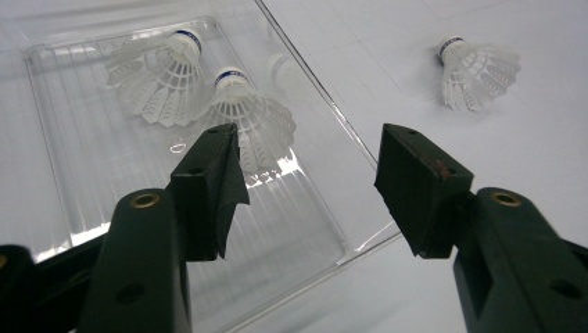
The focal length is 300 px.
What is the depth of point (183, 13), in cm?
28.2
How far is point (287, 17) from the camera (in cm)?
30.5
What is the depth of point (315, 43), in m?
0.293
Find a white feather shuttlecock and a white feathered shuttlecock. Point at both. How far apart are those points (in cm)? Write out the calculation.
White feather shuttlecock: at (239, 106), depth: about 22.1 cm
White feathered shuttlecock: at (483, 67), depth: about 27.7 cm
Difference in the image plane: about 22.1 cm
Depth difference = 27.7 - 22.1 = 5.6 cm
Total distance = sqrt(difference in the image plane^2 + depth difference^2) = sqrt(22.1^2 + 5.6^2) = 22.8 cm
